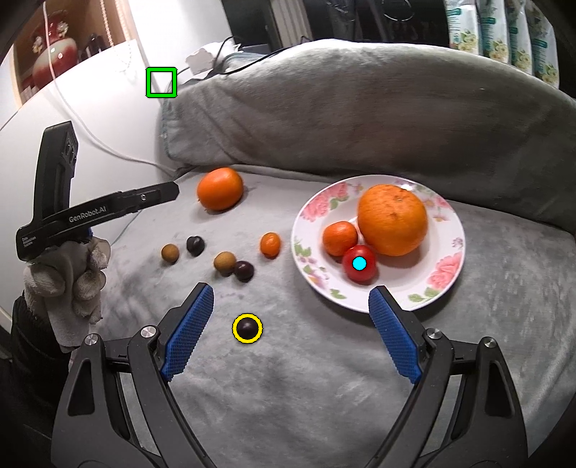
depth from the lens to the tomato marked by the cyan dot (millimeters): 185
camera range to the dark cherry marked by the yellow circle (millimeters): 177
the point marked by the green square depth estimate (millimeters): 372
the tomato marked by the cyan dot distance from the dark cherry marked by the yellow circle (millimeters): 113
